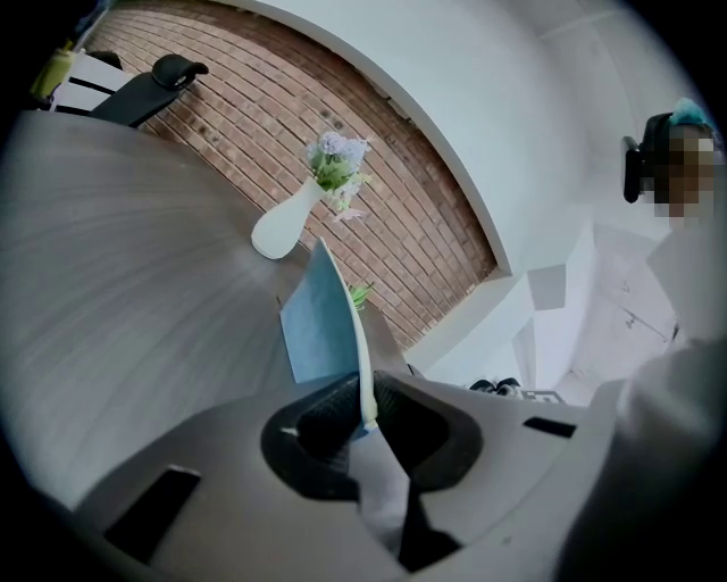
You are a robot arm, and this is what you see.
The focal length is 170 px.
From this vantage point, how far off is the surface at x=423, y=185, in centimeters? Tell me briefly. From where the picture was taken, the surface at x=423, y=185 is about 65.7 cm away.
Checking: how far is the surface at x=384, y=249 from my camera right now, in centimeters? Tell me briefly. From the lens, the surface at x=384, y=249 is about 74.5 cm away.
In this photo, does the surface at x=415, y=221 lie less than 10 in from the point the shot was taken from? Nope
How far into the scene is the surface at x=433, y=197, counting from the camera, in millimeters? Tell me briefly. From the lens, the surface at x=433, y=197 is about 684 mm away.
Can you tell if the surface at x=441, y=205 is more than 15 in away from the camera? Yep
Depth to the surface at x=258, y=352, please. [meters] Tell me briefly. The surface at x=258, y=352 lies at roughly 0.181 m from the camera.
